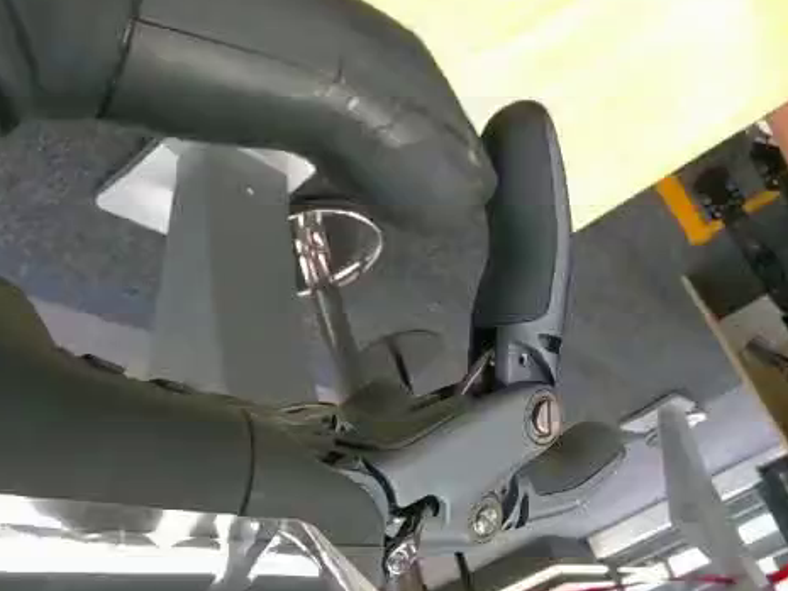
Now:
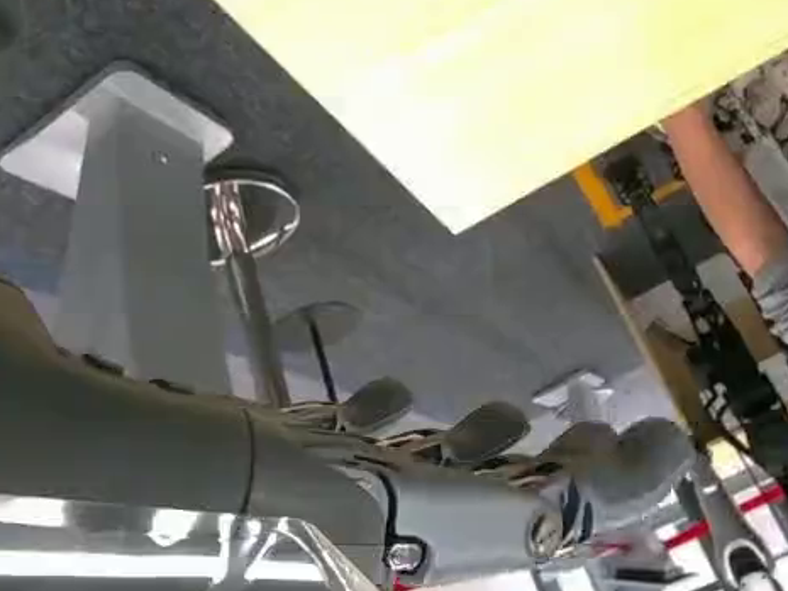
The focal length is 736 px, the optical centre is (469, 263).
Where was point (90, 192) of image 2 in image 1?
[181, 226]
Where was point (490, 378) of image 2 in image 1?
[578, 404]
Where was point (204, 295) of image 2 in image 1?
[286, 323]
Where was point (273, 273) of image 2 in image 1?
[358, 303]
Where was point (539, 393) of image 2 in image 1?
[627, 419]
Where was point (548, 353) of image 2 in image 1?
[635, 376]
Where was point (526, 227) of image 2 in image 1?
[610, 247]
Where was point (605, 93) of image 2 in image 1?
[720, 77]
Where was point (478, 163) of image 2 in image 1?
[583, 161]
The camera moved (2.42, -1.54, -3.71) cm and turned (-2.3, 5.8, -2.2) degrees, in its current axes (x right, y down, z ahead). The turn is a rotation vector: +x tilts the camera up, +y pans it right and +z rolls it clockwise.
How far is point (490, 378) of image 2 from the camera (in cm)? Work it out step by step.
Match in image 1: (578, 404)
Lens distortion: small
Corrected for the turn = (578, 404) rotated by (2.3, -5.8, 2.2) degrees = (497, 375)
Shift in x = 497 - 490 = 7 px, too small to triangulate
Estimated depth: about 292.6 cm
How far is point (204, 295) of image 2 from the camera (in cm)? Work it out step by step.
Match in image 1: (286, 323)
Lens distortion: small
Corrected for the turn = (286, 323) rotated by (2.3, -5.8, 2.2) degrees = (203, 286)
Shift in y = 286 - 295 = -9 px, too small to triangulate
Estimated depth: about 119.5 cm
